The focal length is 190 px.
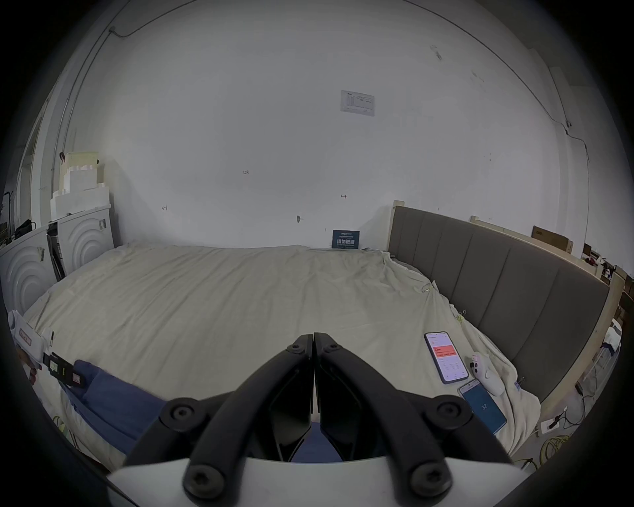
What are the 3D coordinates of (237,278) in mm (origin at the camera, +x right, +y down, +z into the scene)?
(-315, 97, 700)

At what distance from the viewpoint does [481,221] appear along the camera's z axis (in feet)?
3.87

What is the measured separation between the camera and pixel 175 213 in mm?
1041

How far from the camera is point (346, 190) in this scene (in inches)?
43.62

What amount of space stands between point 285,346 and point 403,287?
19.59 inches

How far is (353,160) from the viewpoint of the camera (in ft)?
3.44

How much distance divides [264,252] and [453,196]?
142.3cm

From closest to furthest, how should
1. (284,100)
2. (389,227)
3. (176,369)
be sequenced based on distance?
(176,369) < (284,100) < (389,227)

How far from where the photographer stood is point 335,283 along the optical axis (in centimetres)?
71.1

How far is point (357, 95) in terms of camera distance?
35.43 inches

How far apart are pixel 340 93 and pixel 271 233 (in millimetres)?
1015

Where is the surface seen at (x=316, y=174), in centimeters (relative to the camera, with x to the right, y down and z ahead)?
(-0.6, -47.8, 106.2)

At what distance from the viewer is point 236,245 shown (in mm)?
1153

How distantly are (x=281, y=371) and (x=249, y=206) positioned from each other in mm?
1149

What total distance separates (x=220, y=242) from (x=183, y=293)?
25.80 inches

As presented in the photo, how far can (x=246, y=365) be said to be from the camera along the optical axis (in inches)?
13.36

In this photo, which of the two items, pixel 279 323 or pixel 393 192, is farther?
pixel 393 192

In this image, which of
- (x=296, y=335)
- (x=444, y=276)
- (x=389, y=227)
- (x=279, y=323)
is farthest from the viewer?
(x=389, y=227)

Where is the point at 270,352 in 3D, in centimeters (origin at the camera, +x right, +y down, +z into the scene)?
(-10.6, 22.5, 38.2)

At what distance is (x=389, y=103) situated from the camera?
922 millimetres

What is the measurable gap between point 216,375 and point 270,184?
1.01 meters

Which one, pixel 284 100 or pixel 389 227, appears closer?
pixel 284 100

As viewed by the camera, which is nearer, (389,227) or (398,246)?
(398,246)
